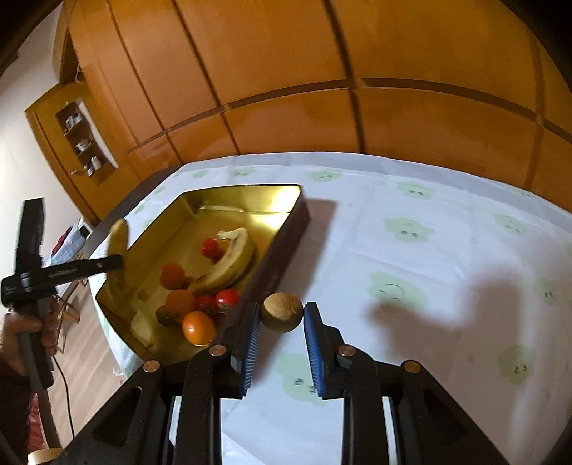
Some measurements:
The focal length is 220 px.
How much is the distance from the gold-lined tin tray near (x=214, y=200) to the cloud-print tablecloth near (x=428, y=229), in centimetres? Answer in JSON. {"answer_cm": 36.1}
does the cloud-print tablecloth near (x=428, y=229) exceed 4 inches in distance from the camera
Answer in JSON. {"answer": true}
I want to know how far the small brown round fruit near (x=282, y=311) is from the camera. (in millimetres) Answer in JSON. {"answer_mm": 114}
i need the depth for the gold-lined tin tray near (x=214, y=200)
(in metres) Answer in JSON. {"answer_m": 0.396}
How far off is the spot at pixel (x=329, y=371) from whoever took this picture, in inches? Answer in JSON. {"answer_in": 2.7}
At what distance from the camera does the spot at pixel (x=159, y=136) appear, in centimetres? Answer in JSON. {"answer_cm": 77.4}
